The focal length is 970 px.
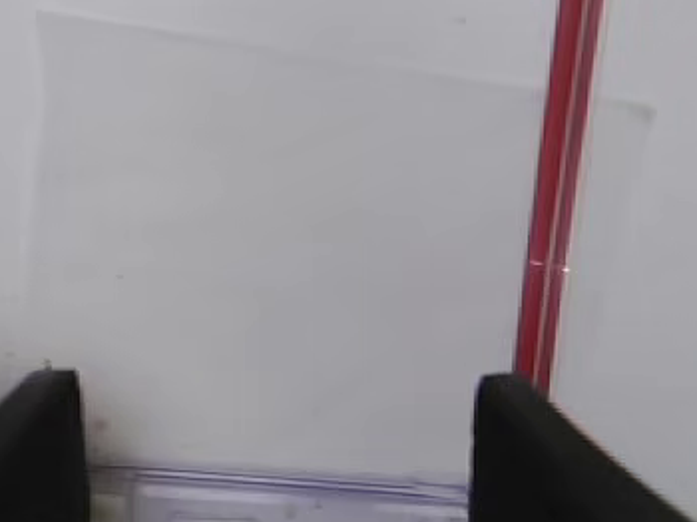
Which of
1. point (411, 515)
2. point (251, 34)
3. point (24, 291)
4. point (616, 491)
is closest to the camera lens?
point (616, 491)

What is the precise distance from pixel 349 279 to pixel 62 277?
0.078 m

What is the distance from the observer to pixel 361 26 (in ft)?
0.783

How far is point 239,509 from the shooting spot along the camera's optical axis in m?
0.284

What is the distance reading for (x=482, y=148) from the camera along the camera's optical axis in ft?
0.818

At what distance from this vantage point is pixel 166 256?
0.847 ft

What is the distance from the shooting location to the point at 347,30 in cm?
23.9

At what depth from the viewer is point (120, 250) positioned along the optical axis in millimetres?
258

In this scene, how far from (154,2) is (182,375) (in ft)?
0.334

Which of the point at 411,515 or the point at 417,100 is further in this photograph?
the point at 411,515

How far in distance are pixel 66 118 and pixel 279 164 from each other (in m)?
0.057

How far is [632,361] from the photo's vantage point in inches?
10.61

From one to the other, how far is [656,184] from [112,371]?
6.01 inches

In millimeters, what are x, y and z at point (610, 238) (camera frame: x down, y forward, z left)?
(-6, 258, -67)

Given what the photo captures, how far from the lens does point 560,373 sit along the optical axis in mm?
270

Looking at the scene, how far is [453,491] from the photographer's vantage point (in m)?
0.282

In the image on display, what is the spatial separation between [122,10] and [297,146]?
56 millimetres

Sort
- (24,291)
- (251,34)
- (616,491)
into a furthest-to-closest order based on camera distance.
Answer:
(24,291) → (251,34) → (616,491)

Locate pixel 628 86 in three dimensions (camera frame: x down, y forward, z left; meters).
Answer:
(-0.043, 0.244, -0.069)

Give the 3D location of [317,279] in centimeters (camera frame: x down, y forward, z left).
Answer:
(0.5, 26.1, 0.8)

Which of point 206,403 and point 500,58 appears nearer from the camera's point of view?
point 500,58

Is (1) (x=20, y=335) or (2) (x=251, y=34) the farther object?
(1) (x=20, y=335)

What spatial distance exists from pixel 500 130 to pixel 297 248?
0.061 metres
